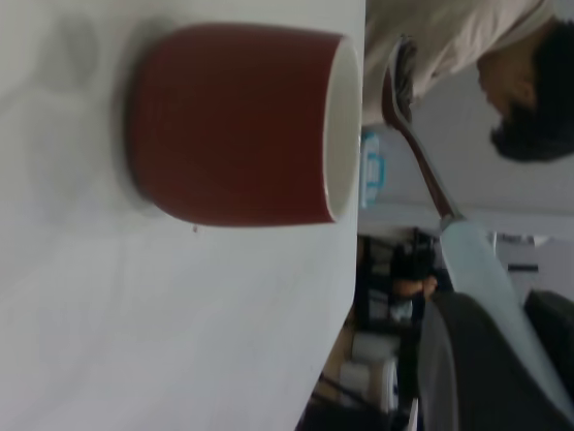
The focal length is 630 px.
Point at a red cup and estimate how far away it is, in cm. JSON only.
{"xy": [242, 126], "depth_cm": 24.4}
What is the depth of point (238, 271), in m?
0.420
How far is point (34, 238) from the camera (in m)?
0.222
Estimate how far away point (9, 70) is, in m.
0.205
